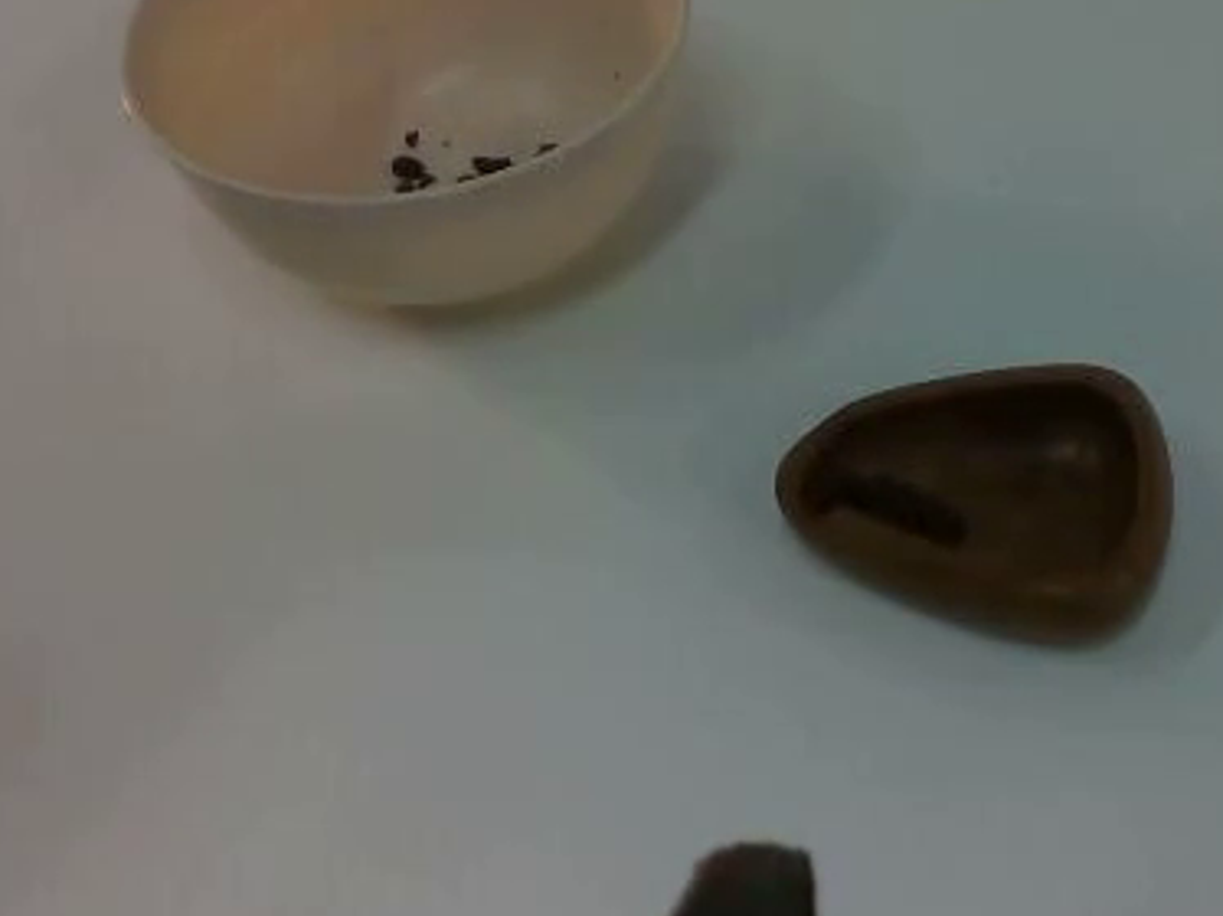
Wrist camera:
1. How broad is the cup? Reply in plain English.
Something like 2.5 inches.
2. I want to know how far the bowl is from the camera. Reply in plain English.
Close to 22.9 inches.
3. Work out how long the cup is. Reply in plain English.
Roughly 3.7 inches.
